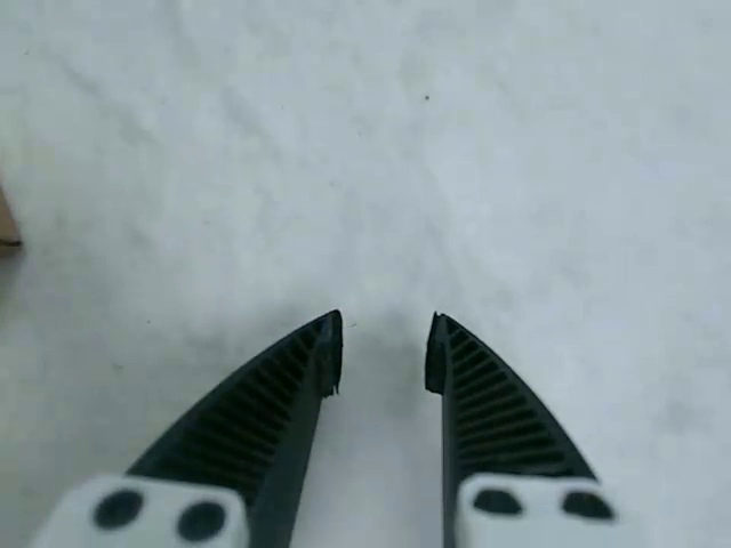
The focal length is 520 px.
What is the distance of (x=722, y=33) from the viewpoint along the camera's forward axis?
0.145 m

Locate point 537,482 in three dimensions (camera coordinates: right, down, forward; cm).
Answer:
(2.7, 3.2, 7.7)

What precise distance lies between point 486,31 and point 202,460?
132 mm

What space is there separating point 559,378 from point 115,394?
0.403ft

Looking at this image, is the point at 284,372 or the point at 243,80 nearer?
the point at 284,372

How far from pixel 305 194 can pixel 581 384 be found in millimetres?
92

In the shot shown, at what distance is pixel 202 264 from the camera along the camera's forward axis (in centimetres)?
14.8

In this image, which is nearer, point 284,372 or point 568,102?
point 284,372

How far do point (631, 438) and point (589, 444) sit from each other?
0.43 inches

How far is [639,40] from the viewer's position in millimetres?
146

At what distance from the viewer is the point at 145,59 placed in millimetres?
153

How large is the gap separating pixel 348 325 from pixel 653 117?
0.102m

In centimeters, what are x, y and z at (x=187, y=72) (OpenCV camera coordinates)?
(-5.0, -5.7, 15.2)

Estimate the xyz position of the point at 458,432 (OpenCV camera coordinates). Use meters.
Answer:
(0.018, 0.030, 0.094)

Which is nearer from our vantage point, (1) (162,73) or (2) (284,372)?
(2) (284,372)

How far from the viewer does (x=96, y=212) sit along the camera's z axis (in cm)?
15.1

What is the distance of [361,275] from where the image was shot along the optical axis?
145 mm

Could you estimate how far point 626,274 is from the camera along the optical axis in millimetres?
142

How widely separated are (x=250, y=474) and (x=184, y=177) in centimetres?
9.4

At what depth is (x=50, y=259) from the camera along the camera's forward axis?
0.151m

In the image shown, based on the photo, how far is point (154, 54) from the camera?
0.502 feet
